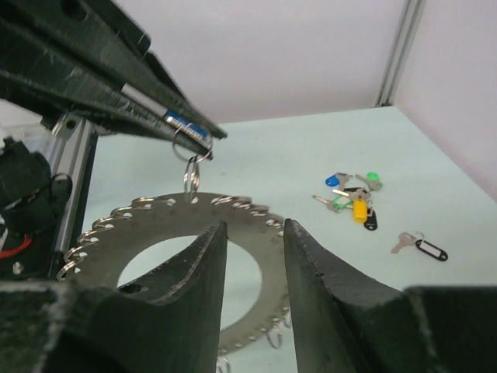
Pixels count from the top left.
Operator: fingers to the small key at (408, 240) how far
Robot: around 448 millimeters
